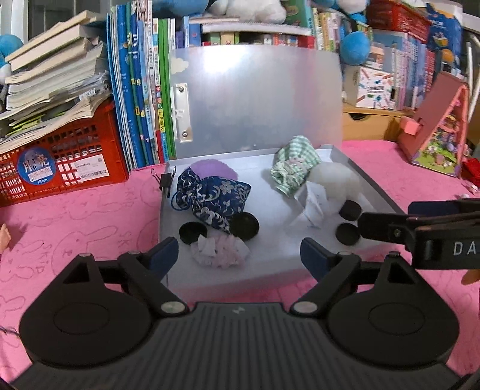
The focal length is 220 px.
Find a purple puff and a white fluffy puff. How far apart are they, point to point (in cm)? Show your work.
Purple puff: pixel (210, 169), depth ≈ 31.5 cm
White fluffy puff: pixel (336, 181), depth ≈ 29.4 cm
Difference in the image plane ≈ 17.7 cm
Depth difference = 31.5 - 29.4 = 2.1 cm
Straight-line distance = sqrt(difference in the image plane^2 + depth difference^2) = sqrt(17.7^2 + 2.1^2) = 17.8 cm
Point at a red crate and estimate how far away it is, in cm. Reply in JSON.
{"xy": [63, 162], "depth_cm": 30.7}
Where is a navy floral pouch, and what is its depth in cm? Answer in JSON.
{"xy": [214, 201], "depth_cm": 26.9}
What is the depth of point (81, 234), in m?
0.25
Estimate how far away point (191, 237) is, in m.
0.25
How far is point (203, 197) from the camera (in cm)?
27.0
